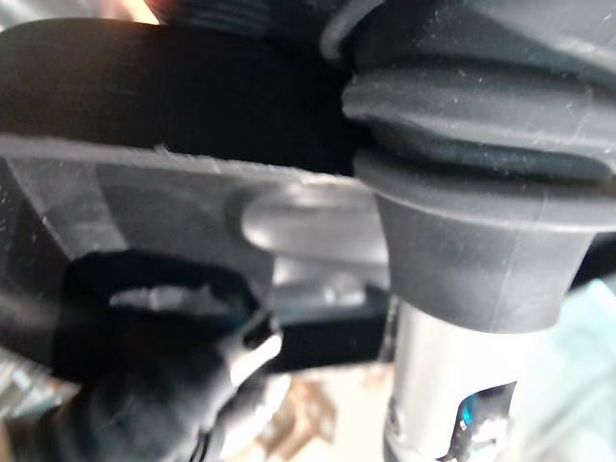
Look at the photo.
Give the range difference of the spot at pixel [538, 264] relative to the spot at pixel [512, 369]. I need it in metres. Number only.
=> -0.027
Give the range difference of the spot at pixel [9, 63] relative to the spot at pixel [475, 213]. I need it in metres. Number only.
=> 0.053
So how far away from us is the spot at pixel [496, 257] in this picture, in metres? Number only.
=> 0.068
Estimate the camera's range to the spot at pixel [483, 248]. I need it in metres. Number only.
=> 0.068
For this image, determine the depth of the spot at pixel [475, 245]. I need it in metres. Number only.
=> 0.068
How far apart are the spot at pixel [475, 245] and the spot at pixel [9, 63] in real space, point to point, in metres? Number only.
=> 0.181
